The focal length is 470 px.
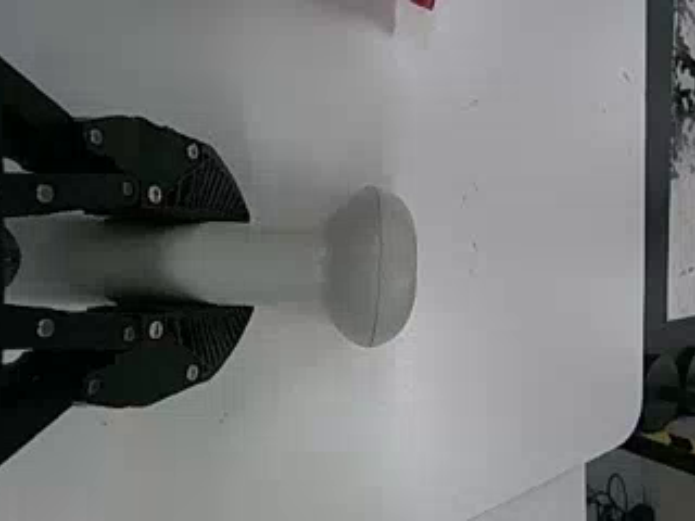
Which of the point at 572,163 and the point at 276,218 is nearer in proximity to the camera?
the point at 276,218

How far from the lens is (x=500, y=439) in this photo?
0.312 meters

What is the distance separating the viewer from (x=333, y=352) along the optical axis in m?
0.248

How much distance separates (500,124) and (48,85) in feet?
0.797

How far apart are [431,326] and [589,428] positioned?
0.195 metres

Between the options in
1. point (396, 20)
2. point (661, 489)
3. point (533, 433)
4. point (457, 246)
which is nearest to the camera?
point (396, 20)

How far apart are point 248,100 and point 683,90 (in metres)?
2.373

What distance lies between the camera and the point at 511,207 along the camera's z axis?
1.017ft

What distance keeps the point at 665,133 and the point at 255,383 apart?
221.0 centimetres

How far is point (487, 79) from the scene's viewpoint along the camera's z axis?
0.296 meters

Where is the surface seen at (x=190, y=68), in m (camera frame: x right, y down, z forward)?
(-0.067, -0.083, 0.210)

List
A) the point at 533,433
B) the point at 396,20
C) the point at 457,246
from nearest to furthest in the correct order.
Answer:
the point at 396,20 < the point at 457,246 < the point at 533,433

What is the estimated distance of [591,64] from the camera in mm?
351

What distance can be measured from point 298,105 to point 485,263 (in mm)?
152

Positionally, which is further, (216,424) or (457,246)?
(457,246)

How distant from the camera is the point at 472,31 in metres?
0.288

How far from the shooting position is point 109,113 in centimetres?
19.6

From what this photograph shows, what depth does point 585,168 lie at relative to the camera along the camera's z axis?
1.147ft

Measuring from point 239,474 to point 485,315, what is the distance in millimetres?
171

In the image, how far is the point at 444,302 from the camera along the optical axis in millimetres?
283

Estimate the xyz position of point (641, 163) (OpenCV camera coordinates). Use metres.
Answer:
(0.261, -0.086, 0.390)

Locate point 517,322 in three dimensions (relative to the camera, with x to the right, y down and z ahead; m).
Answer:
(0.118, 0.043, 0.317)

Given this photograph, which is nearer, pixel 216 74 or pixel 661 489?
pixel 216 74
